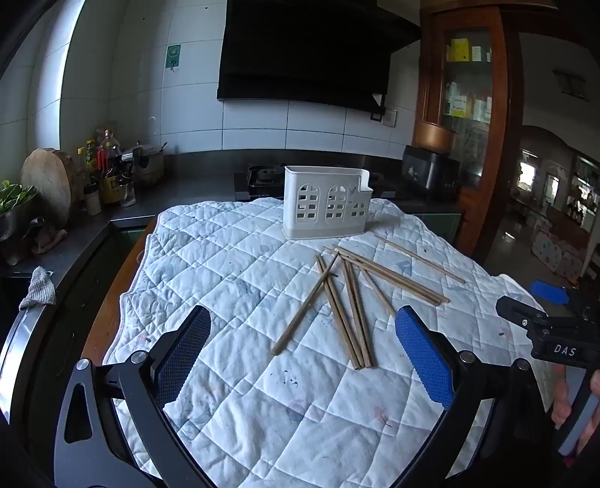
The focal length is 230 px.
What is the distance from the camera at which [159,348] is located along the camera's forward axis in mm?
69

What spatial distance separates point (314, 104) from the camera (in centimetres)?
106.7

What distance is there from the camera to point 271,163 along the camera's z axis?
1143 millimetres

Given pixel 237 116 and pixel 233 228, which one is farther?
pixel 237 116

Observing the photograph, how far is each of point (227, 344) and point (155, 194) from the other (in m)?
0.78

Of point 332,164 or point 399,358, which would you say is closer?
point 399,358

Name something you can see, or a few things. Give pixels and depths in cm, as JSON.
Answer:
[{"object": "desk", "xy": [109, 300], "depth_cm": 27.2}, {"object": "quilted cloth", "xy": [233, 270], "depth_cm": 37.4}]

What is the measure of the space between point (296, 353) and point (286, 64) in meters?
1.14

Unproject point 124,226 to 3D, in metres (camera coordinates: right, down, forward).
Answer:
(-0.574, -0.054, 0.582)

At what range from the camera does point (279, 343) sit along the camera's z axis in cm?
25.3

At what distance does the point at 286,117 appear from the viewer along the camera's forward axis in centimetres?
106.7

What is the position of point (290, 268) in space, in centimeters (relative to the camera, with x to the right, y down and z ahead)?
(-2.1, 4.4, 39.2)

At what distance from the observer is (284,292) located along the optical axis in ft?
1.11

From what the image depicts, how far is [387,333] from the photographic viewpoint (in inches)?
10.86

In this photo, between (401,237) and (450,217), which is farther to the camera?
(450,217)

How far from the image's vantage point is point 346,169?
1.669 feet

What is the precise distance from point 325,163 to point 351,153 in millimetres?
174

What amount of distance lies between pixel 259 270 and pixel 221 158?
0.88 metres
